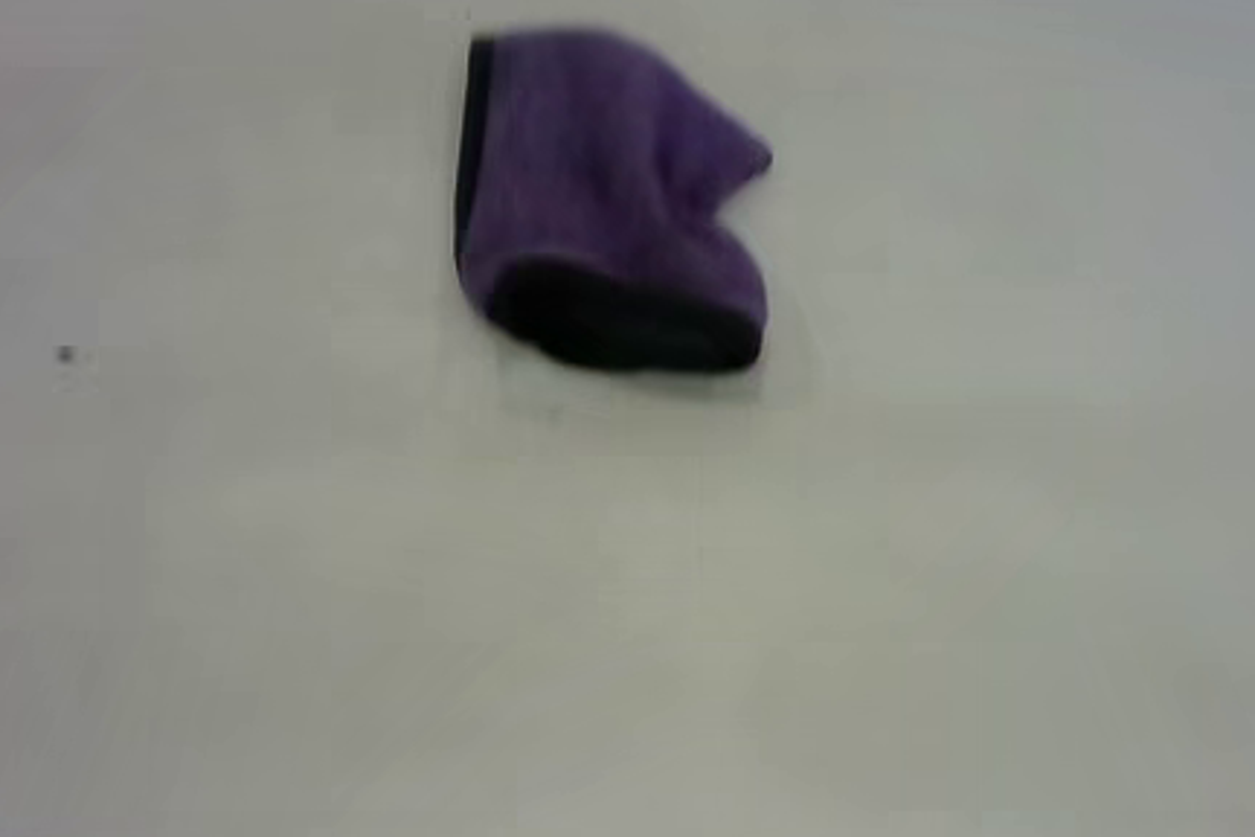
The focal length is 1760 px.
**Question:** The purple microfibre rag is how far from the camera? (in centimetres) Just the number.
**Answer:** 56.8

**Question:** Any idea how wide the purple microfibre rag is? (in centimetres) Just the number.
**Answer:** 8.5

